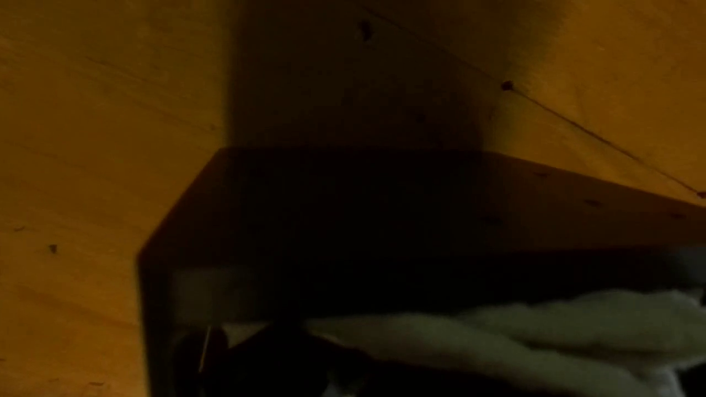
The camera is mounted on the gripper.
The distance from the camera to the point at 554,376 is 76 millimeters.
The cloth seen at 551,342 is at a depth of 82 millimeters.
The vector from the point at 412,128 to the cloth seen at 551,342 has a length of 140 millimeters.
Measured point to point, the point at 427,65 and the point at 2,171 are 203 millimeters apart.
